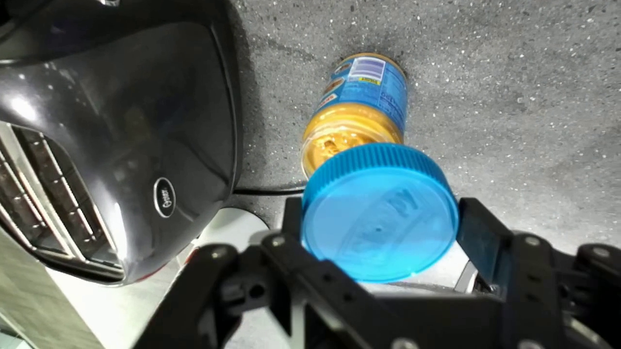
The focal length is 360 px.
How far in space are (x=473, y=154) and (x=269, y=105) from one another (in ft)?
0.695

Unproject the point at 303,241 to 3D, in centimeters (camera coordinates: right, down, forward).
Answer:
(-0.5, 3.0, 16.5)

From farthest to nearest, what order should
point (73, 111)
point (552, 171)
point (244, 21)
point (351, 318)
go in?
1. point (552, 171)
2. point (244, 21)
3. point (73, 111)
4. point (351, 318)

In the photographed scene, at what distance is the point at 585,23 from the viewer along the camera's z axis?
0.869ft

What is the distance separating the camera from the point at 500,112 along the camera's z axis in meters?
0.322

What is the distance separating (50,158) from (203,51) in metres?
0.133

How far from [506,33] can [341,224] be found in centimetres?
22.7

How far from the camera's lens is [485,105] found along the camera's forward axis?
1.054 feet

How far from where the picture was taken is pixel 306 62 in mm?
330

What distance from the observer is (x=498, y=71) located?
0.299 meters

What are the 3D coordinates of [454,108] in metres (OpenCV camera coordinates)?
(0.130, -0.062, 0.329)

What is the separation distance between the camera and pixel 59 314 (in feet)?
12.114

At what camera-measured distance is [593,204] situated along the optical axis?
36.3cm

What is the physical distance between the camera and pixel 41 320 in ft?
12.990

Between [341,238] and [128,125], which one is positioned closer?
[341,238]

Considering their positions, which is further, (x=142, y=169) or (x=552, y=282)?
(x=142, y=169)

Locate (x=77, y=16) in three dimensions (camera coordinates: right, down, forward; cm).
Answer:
(-13.6, -9.2, 20.6)

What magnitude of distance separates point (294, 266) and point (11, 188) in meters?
0.283

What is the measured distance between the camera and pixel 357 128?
23.1 centimetres

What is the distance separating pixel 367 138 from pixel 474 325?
159 mm

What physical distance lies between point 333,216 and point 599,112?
0.934 feet

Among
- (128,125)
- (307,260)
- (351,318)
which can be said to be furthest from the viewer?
(128,125)

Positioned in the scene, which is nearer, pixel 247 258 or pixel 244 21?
pixel 247 258
